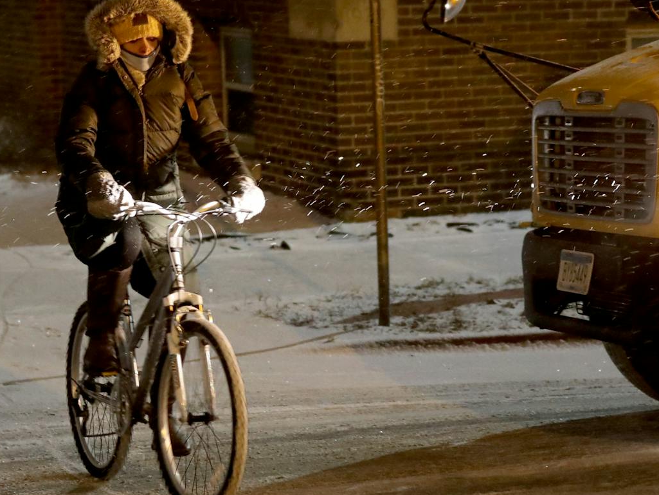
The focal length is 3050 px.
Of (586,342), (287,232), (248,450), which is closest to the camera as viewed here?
(248,450)

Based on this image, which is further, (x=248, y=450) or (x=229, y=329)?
(x=229, y=329)

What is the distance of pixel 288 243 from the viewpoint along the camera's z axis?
78.1 ft

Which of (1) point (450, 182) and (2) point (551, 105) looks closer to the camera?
(2) point (551, 105)

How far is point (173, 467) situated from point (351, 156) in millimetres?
15059

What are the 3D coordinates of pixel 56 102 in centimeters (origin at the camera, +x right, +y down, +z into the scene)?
(-331, -176, 3688)

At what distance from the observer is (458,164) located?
88.2 feet

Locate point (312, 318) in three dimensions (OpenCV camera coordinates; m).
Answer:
(-0.11, 0.44, 18.68)

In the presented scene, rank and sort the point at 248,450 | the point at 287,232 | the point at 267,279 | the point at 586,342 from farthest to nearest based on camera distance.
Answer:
the point at 287,232
the point at 267,279
the point at 586,342
the point at 248,450

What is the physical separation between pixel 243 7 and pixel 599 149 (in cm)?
1617

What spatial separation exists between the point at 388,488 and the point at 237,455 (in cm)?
150

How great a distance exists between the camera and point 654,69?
41.4 feet

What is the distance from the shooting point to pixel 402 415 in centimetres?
1427

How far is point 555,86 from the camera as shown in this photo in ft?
43.7

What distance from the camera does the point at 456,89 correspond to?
87.5 feet

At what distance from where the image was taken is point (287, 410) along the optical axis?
14.5 m

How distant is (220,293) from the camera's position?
20.1m

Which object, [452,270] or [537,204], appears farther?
[452,270]

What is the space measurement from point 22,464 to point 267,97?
51.8 feet

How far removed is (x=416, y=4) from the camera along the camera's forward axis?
1027 inches

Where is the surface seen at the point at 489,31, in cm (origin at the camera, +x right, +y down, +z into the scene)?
(140, -189, 2675)

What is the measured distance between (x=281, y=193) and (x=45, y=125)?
8.89 m

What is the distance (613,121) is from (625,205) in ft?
1.17
